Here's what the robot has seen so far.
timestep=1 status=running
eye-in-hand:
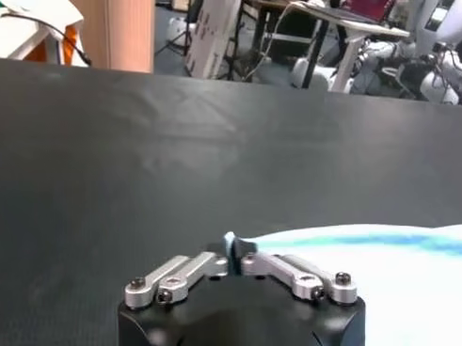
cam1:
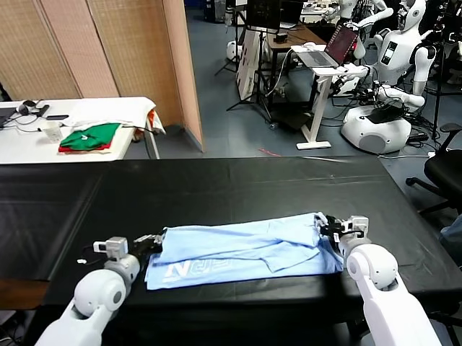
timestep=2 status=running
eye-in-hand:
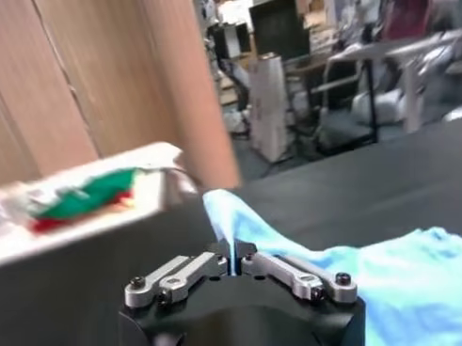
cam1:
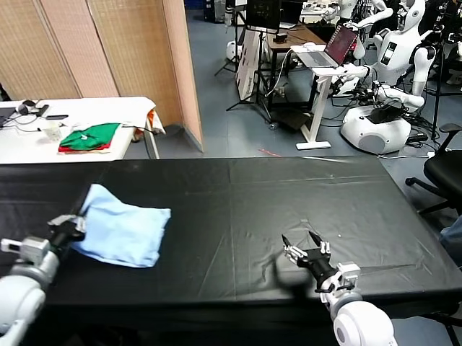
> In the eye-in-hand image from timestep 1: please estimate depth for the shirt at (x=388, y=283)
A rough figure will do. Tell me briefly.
10 in.
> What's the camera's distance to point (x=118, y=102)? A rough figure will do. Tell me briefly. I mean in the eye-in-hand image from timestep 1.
Looks like 15 in.
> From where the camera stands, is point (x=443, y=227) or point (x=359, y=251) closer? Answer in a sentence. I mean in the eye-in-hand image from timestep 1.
Point (x=359, y=251) is nearer.
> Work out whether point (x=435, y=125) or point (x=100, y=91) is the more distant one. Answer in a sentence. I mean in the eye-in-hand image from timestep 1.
My answer is point (x=435, y=125).
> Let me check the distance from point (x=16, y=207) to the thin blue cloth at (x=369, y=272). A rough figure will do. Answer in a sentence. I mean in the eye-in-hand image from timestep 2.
I'd say 29 in.
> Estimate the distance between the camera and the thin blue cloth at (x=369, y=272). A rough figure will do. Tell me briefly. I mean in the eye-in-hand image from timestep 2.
Looks like 13 in.
